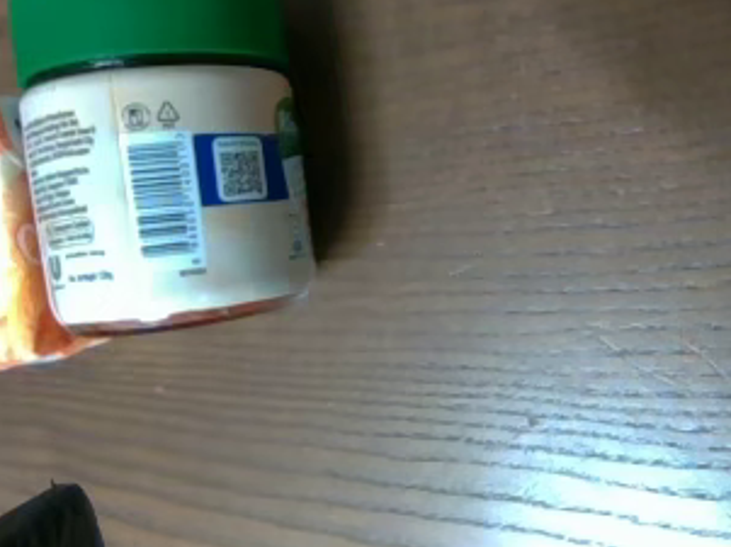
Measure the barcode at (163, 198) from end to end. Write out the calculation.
True size: about 2.6 cm
Endpoints: (156, 141), (171, 257)
Size in the image = sqrt((171 - 156)^2 + (257 - 141)^2) = 117 px
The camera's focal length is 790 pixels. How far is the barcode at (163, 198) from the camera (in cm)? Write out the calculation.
Depth = focal length * true size / size in the image = 790 * 2.6 / 117 = 17.6 cm
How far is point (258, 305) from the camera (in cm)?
19.4
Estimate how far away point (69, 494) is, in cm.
9.1
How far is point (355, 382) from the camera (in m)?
0.23
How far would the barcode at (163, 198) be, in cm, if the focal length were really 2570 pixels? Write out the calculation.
Depth = focal length * true size / size in the image = 2570 * 2.6 / 117 = 57.1 cm
